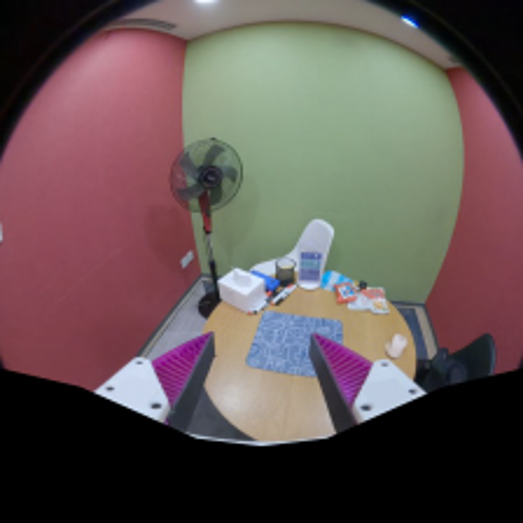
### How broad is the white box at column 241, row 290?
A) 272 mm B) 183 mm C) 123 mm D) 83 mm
B)

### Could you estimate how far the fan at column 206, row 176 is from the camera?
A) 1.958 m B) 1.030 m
B)

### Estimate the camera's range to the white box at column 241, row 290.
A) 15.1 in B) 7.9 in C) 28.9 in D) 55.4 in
C)

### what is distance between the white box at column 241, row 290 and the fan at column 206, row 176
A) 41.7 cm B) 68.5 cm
B)

